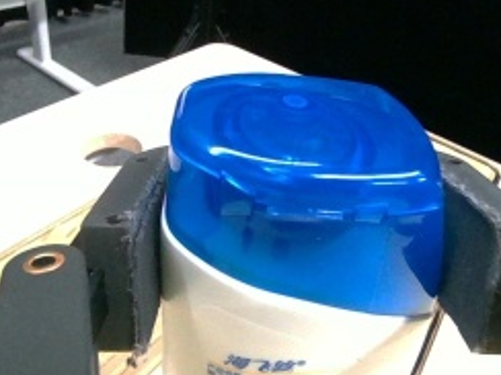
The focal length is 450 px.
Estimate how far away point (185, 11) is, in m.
1.515
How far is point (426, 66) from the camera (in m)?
1.104
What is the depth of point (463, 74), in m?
1.061
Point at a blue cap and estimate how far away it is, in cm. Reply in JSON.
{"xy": [304, 201], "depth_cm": 7.0}
